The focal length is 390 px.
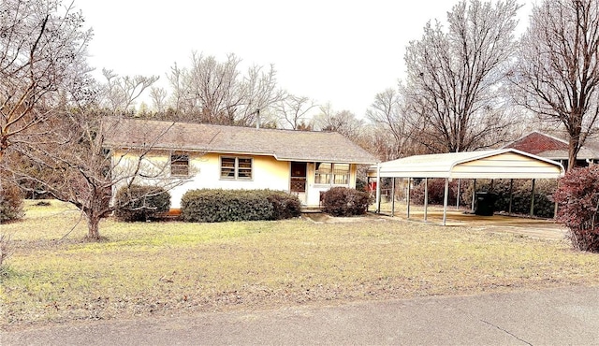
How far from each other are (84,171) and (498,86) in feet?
73.7

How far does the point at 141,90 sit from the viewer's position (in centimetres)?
973

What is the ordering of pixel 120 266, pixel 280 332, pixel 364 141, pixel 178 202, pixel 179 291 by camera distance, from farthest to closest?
1. pixel 364 141
2. pixel 178 202
3. pixel 120 266
4. pixel 179 291
5. pixel 280 332

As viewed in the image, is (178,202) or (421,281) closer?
(421,281)

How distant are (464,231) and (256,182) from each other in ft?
28.6

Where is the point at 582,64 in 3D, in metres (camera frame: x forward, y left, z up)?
(16.95, -12.34, 4.71)

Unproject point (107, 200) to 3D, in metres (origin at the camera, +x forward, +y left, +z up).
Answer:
(11.91, 5.89, -0.85)

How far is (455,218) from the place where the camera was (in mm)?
17547

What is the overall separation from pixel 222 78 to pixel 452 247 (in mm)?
35155

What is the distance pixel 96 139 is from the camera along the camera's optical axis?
32.1 ft

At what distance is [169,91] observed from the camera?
1538 inches

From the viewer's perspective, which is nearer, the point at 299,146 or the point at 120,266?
the point at 120,266

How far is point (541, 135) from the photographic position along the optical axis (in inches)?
1085

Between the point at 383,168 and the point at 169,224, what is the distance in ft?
33.7

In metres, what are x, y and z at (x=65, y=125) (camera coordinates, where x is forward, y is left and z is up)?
(9.41, 5.67, 1.14)

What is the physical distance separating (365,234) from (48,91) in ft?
28.5

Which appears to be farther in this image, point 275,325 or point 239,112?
point 239,112

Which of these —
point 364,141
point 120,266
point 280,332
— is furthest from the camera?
point 364,141

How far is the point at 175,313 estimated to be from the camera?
4289mm

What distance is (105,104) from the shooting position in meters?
11.0

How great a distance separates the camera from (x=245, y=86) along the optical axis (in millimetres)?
41719

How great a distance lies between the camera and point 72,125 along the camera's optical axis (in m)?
10.1

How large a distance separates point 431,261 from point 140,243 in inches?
259
